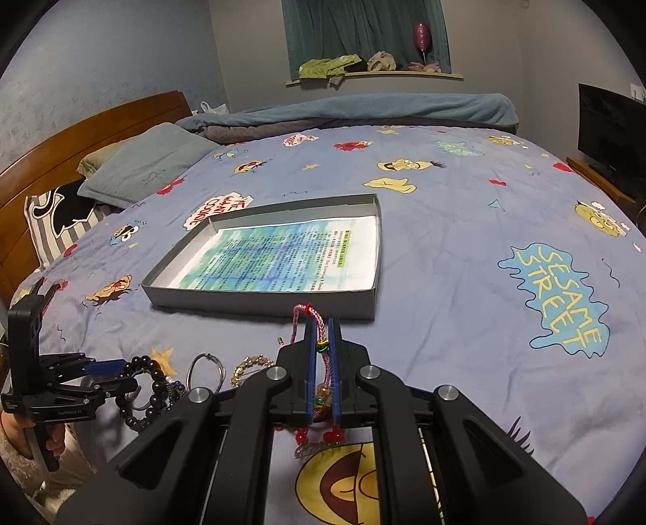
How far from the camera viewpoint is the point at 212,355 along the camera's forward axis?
0.207 metres

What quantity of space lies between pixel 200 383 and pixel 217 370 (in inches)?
0.87

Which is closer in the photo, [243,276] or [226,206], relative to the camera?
[243,276]

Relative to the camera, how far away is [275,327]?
220mm

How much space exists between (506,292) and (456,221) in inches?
5.42

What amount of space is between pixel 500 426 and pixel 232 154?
3.627ft

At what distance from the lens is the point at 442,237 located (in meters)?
0.280

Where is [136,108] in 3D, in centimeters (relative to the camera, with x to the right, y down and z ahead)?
(-116.2, -99.5, 100.6)

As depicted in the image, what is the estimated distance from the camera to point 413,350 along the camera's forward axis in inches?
6.87

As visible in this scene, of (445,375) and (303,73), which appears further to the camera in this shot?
(303,73)

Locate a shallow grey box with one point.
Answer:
(259, 301)

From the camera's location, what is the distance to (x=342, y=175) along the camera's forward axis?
0.510m

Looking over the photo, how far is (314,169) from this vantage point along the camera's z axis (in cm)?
57.7

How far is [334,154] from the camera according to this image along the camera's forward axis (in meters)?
0.672

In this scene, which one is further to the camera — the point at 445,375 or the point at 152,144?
the point at 152,144

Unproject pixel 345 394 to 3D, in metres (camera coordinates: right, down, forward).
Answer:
(0.007, 0.038, 0.065)

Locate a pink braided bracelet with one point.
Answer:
(321, 351)

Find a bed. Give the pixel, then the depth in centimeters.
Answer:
[444, 250], 25.8 centimeters

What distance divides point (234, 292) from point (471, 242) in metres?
0.269

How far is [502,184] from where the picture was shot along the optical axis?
375 mm
